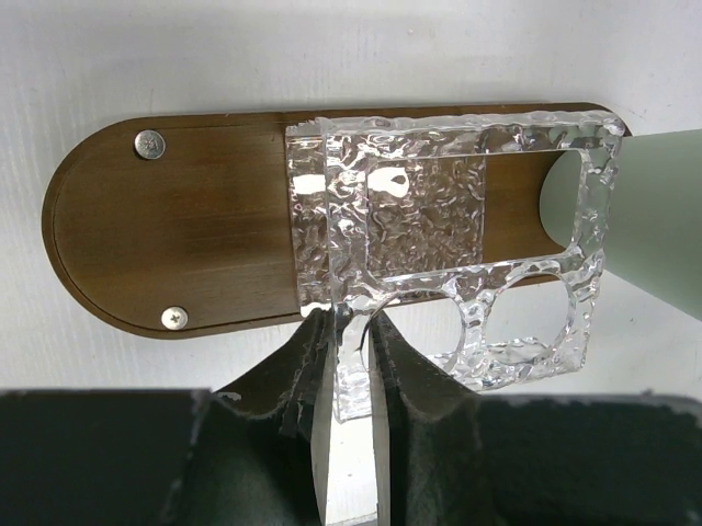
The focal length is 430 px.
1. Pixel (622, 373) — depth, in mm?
approximately 337 mm
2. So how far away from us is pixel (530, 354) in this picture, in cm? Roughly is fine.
approximately 16 cm
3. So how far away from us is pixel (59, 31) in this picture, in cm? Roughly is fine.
approximately 18 cm
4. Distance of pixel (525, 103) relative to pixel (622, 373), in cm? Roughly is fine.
approximately 23 cm
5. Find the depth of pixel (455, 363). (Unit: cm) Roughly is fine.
approximately 15 cm
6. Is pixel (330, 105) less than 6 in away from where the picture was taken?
nope
